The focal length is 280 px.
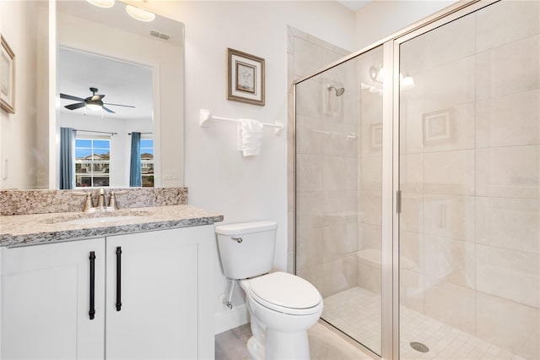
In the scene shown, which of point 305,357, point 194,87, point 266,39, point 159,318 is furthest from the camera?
point 266,39

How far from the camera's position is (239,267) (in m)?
1.70

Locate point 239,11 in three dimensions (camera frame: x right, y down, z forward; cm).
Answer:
(-22, -118, 192)

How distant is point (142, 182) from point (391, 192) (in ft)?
4.75

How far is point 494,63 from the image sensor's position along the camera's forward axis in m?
1.48

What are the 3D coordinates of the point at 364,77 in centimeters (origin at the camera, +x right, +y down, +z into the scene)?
(62, -67, 181)

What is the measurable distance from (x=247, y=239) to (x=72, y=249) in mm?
941

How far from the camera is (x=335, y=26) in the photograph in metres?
2.48

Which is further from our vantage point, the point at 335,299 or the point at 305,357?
the point at 335,299

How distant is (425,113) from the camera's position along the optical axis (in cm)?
163

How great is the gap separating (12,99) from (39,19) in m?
0.44

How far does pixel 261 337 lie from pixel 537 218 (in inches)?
63.5

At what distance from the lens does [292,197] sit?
7.23 feet

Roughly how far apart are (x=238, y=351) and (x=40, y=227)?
1249 mm

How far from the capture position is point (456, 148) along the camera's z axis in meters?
1.58

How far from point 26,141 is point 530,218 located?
8.30 ft

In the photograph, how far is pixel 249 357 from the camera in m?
1.58

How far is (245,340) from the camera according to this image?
1760mm

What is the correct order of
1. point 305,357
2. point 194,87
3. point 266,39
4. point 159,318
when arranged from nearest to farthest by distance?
point 159,318 < point 305,357 < point 194,87 < point 266,39

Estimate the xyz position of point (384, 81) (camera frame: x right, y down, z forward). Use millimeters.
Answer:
(678, -583, 1631)

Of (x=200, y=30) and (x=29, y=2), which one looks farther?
(x=200, y=30)

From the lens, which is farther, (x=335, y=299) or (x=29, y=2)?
(x=335, y=299)

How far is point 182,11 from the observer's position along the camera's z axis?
1694mm
